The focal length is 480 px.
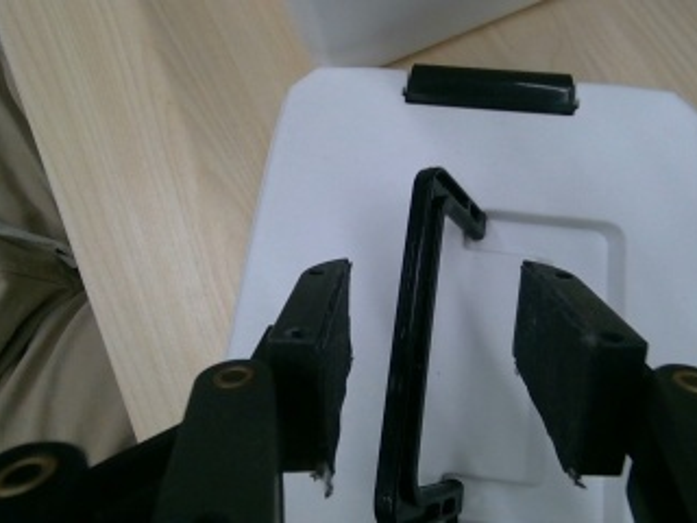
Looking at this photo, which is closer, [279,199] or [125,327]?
[279,199]

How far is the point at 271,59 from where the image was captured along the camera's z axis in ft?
0.795

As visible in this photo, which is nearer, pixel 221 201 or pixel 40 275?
pixel 221 201

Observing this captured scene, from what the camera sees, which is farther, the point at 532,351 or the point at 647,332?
the point at 647,332

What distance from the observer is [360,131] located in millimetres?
193

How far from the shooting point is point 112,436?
29.3cm

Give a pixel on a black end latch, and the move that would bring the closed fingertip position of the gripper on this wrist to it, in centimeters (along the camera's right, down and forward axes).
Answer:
[491,88], offset (3.9, -7.6, 7.4)

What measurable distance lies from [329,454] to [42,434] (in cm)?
29.2

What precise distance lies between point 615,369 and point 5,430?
0.345 metres

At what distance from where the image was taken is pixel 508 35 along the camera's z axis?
228 millimetres

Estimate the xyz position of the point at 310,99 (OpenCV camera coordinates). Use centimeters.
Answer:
(-1.5, -6.8, 20.0)

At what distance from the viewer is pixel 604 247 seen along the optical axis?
0.550ft

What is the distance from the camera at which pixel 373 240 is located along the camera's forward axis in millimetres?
180

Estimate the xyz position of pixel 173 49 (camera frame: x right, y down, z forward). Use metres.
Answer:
(-0.090, -0.110, 0.252)

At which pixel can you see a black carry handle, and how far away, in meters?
(419, 327), 0.133 meters

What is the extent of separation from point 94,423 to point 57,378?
42 millimetres

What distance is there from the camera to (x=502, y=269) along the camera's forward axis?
0.172 metres

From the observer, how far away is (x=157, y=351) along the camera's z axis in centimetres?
20.9

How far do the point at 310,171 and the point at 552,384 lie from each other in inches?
5.28
